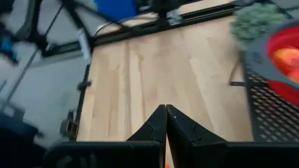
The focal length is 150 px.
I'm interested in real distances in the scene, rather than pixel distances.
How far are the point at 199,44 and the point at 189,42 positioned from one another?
0.146ft

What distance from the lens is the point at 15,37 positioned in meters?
0.623

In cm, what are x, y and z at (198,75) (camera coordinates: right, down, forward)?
(17.0, -3.5, 53.0)

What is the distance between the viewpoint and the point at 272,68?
0.245 metres

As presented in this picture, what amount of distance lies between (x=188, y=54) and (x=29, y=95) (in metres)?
2.015

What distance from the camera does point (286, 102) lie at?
0.286m

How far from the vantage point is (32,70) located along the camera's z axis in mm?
2071

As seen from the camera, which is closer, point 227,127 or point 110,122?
point 227,127

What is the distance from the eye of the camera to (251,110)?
29.4cm

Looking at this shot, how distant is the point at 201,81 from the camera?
514 millimetres

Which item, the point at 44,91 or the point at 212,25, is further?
the point at 44,91

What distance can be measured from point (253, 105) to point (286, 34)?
0.162 meters

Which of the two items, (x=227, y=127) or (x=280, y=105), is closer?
(x=280, y=105)

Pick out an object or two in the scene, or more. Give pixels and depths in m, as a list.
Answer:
- table (159,86): 0.536 m

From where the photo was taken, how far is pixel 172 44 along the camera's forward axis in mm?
653

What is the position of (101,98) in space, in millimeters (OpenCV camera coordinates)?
(-181, 49, 557)

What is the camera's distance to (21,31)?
64.3 cm

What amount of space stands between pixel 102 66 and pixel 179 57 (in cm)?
32.7
